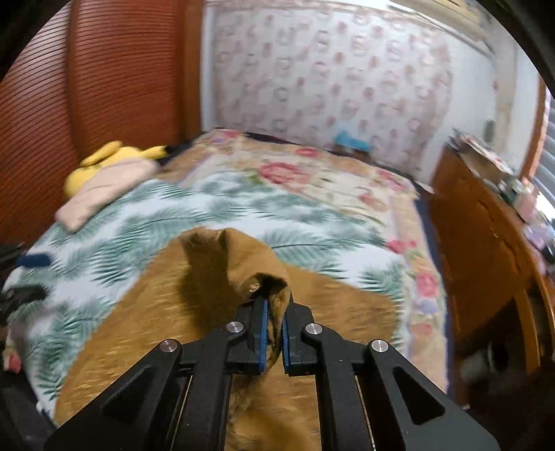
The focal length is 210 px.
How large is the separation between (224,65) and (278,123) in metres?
0.850

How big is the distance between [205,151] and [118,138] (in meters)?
0.523

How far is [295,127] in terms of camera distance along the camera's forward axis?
186.4cm

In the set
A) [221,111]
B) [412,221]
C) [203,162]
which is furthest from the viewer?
[221,111]

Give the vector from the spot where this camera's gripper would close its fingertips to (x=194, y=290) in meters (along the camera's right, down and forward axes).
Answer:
(-0.090, 0.034, 0.104)

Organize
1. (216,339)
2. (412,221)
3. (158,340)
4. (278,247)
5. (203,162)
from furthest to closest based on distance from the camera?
(203,162)
(412,221)
(278,247)
(158,340)
(216,339)

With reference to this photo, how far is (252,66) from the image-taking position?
62.42 inches

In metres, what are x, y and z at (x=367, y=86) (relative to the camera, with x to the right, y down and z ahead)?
(0.826, -1.230, 1.395)

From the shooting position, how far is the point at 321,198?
0.897 m

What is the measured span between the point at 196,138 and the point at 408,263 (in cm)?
137.1

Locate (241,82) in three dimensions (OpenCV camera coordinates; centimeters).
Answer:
(-29.2, -144.1, 171.7)

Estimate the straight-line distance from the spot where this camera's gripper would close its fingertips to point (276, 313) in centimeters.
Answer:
3.9

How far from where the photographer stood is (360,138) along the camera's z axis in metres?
1.698

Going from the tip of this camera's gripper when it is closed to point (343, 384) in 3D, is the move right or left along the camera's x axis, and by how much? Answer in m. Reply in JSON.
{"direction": "right", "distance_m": 0.020}

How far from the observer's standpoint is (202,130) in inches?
84.25

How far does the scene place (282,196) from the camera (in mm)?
864

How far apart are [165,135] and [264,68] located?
118.2 cm

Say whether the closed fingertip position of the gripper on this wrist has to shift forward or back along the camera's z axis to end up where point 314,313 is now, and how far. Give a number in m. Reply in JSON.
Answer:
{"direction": "forward", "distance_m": 0.083}

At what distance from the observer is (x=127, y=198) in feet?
1.211

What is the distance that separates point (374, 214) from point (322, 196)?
24.3 centimetres

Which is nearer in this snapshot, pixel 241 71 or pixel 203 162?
pixel 203 162

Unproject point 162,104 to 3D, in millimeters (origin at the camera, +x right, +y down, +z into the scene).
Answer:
(-640, -739, 989)

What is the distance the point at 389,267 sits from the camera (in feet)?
0.926

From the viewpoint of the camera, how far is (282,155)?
47.88 inches

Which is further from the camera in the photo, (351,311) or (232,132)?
(232,132)

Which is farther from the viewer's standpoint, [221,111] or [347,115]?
[221,111]

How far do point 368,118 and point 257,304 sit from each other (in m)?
1.990
